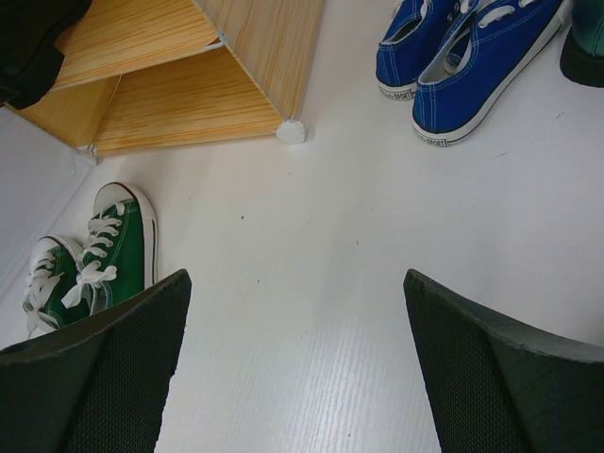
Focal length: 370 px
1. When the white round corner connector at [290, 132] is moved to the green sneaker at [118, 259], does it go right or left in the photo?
left
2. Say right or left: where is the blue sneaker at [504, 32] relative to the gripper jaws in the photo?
right
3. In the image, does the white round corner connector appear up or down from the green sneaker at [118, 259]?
up
